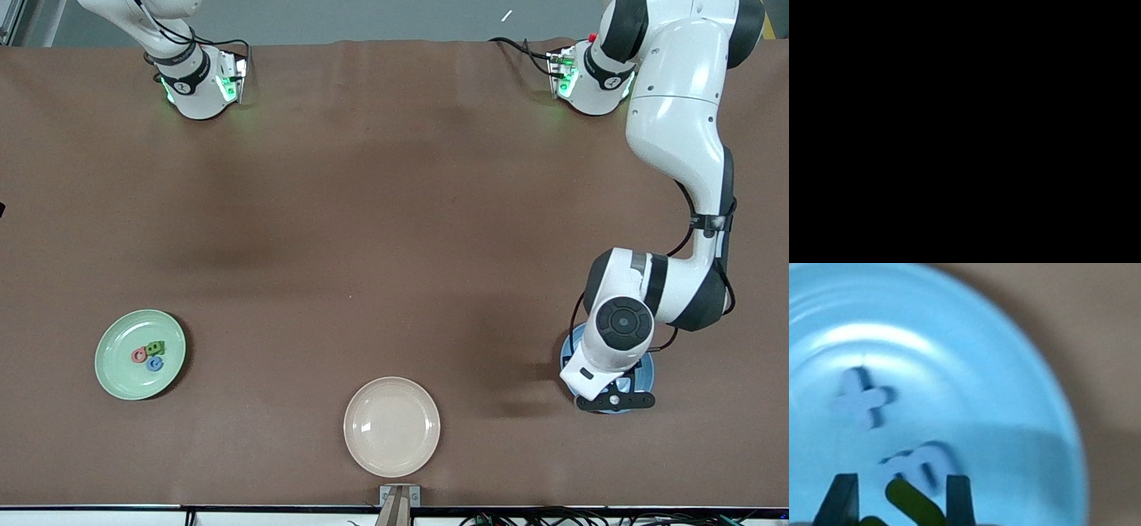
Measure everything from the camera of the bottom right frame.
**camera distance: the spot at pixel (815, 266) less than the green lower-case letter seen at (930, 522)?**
No.

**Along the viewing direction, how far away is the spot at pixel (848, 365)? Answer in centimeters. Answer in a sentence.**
The camera is separated from the spot at pixel (848, 365) by 22.9 centimeters.

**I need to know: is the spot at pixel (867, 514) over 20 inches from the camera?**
No.

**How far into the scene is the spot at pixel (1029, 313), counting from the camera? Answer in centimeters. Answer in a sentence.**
The spot at pixel (1029, 313) is at a depth of 21.3 centimeters.

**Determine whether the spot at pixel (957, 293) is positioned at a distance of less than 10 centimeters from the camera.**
No.

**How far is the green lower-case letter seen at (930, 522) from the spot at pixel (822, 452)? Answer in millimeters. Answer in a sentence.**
The vector from the green lower-case letter seen at (930, 522) to the spot at pixel (822, 452) has a length of 93 millimeters.

